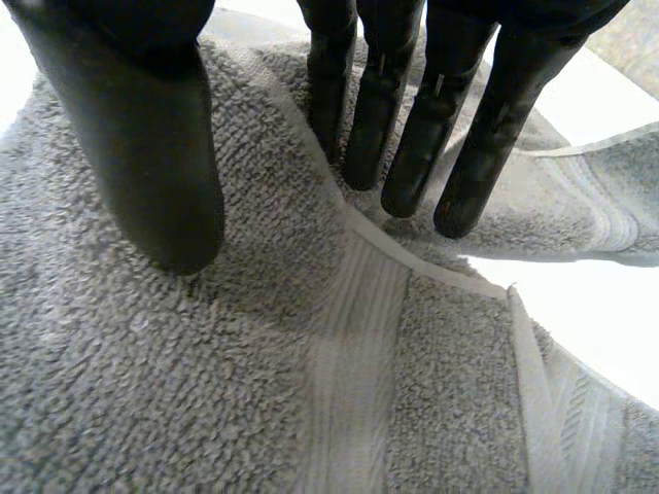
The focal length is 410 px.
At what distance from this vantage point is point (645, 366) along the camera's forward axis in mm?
203

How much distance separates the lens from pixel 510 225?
0.233 m

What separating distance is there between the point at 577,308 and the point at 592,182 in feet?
0.349

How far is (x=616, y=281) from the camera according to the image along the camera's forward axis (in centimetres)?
24.3

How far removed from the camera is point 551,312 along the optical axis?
0.213 m

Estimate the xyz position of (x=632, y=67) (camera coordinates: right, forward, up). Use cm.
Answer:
(45.6, 59.8, 26.2)

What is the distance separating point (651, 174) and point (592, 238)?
69 millimetres

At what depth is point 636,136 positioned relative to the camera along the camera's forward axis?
0.270 m

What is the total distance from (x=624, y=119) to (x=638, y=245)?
0.980ft

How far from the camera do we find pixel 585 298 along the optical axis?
0.742 feet

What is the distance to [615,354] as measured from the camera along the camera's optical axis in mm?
204

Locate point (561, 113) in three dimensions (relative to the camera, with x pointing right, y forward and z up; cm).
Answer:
(24.9, 42.4, 13.7)

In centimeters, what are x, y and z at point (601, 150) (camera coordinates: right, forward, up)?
(19.4, 28.2, 6.5)

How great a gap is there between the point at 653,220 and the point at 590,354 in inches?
4.81

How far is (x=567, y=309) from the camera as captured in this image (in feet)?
0.713

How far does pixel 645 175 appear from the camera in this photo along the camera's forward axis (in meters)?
0.266

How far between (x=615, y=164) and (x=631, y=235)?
5.4 centimetres

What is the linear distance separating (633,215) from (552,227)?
69 mm
